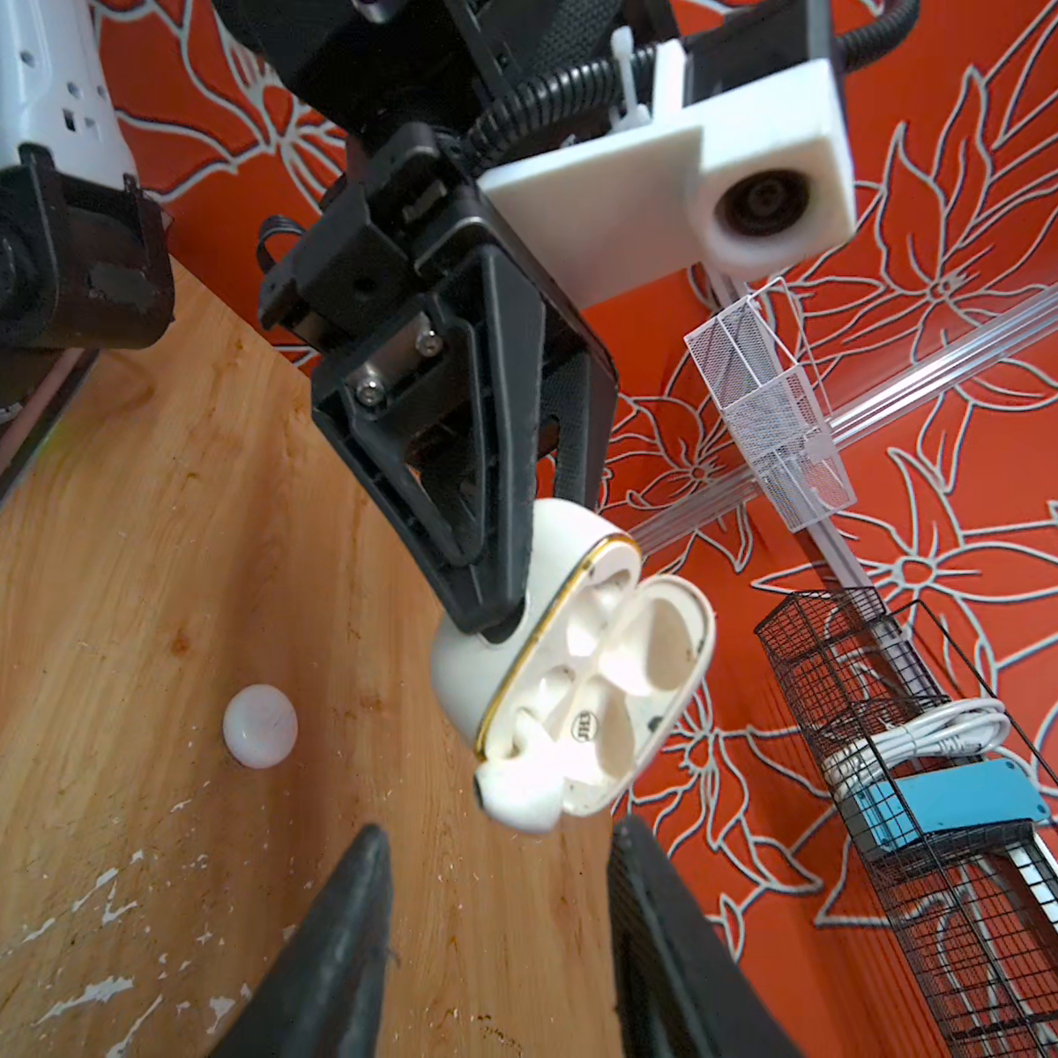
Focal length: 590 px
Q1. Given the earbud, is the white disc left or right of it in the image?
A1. left

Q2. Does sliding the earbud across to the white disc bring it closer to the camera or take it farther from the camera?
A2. farther

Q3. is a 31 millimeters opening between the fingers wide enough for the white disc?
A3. nope

